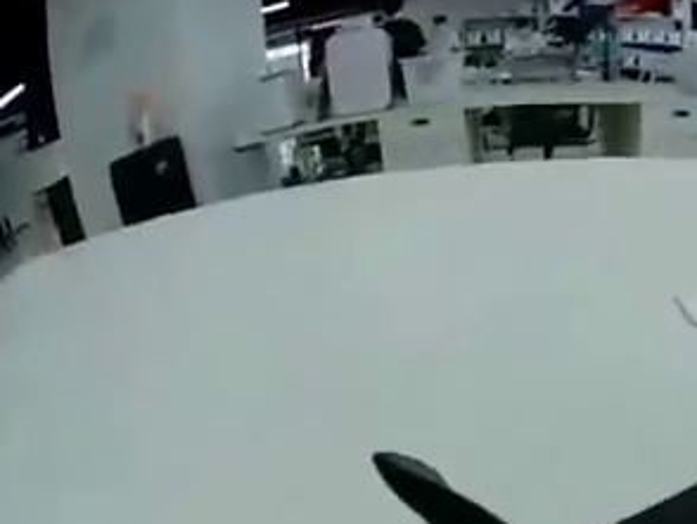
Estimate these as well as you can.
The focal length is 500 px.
Depth to the white table near <299, 371>, please. Answer in a sentence. Answer: In camera coordinates, the white table near <299, 371> has a depth of 15.6 inches.
Please compare the spot at pixel <205, 15> and the spot at pixel <693, 506> and say which is nearer to the camera. Answer in a sentence. Answer: Of the spot at pixel <205, 15> and the spot at pixel <693, 506>, the one in front from the camera's view is the spot at pixel <693, 506>.
Kindly provide the distance between the white table near <299, 371> and the spot at pixel <205, 15>. Answer in a sentence. Answer: The vector from the white table near <299, 371> to the spot at pixel <205, 15> has a length of 102.4 inches.
Please report the distance between the lens and the spot at pixel <247, 354>. Answer in a sentence. Answer: In this image, the depth of the spot at pixel <247, 354> is roughly 17.5 inches.
